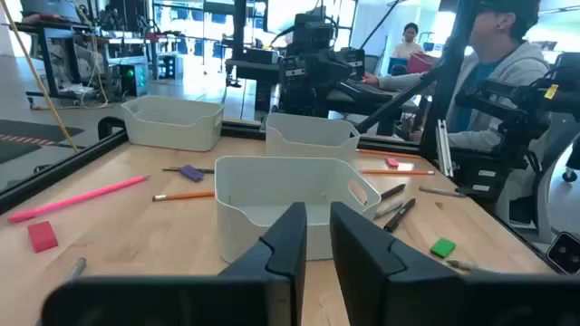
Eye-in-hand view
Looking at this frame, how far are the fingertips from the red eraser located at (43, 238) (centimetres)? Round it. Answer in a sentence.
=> The gap is 37 centimeters.
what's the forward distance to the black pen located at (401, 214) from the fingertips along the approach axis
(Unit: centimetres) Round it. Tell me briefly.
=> 32 centimeters along the approach axis.
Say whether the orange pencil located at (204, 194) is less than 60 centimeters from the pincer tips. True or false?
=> True
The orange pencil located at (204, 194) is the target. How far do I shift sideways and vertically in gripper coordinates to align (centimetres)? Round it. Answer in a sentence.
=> It's 15 centimeters left and 15 centimeters down.
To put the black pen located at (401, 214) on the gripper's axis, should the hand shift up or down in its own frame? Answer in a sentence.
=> To aim directly at the black pen located at (401, 214), the end effector must shift, in its own frame, down.
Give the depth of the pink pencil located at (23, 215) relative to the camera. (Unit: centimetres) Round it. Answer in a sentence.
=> That's 36 centimeters.
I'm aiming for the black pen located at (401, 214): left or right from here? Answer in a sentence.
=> Pretty sure it's right.
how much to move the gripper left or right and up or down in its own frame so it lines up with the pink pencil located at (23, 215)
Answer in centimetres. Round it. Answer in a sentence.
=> Move the gripper 34 centimeters left and 13 centimeters down.
